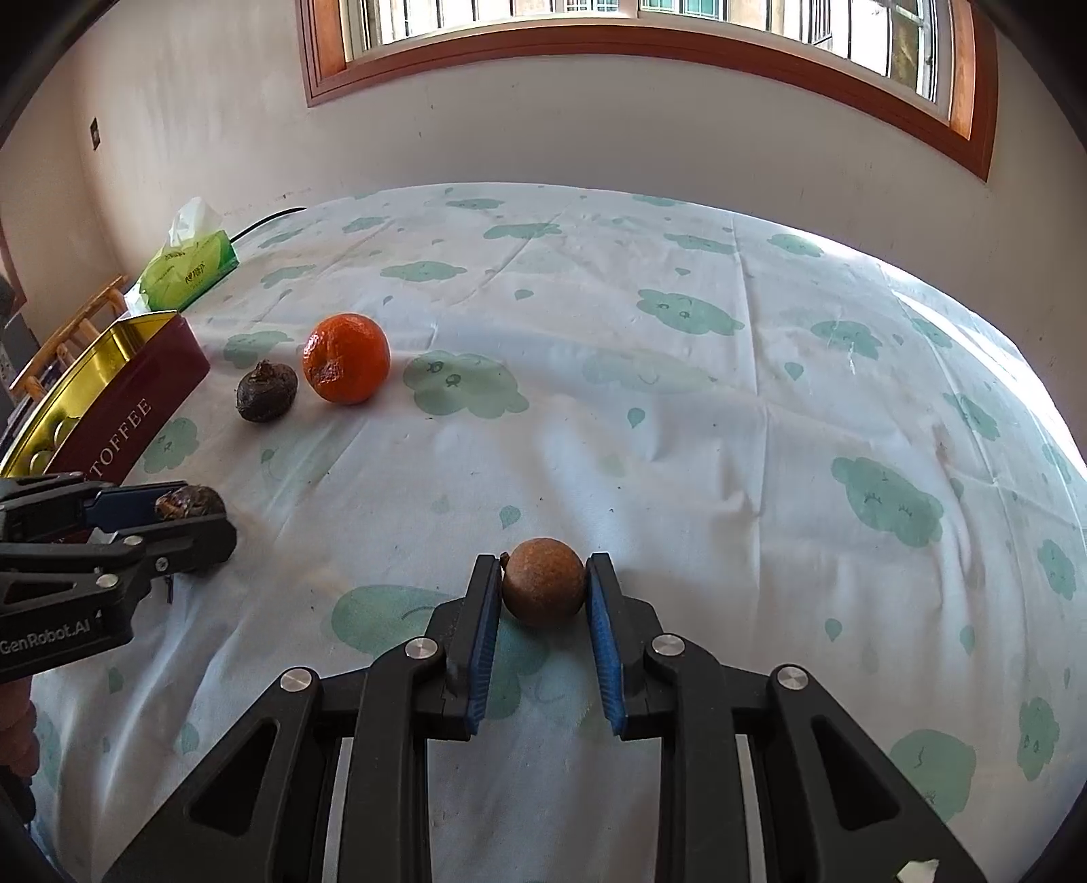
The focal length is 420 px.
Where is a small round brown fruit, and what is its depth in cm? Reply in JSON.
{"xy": [545, 571], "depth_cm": 10.9}
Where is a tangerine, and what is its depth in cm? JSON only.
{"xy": [345, 354], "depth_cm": 16.4}
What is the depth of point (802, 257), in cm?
30.5
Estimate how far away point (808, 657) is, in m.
0.103
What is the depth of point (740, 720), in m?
0.063
